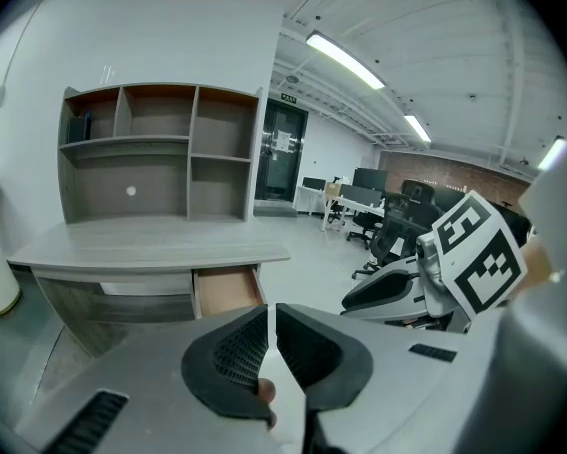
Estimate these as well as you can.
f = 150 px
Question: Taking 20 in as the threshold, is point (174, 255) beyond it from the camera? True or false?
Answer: false

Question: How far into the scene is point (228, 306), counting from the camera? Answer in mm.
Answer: approx. 397 mm

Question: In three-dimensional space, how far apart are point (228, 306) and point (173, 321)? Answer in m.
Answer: approx. 0.421 m

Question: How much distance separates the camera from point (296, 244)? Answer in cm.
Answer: approx. 220.3 cm

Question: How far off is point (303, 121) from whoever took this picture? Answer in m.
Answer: approx. 3.227 m

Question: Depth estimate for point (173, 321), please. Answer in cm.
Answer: approx. 52.6 cm

